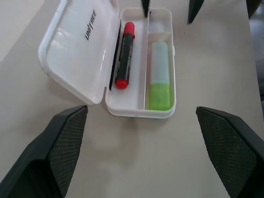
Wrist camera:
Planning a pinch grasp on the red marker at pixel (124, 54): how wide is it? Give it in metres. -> 0.017m
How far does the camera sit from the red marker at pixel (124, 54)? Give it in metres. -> Depth: 0.235m.
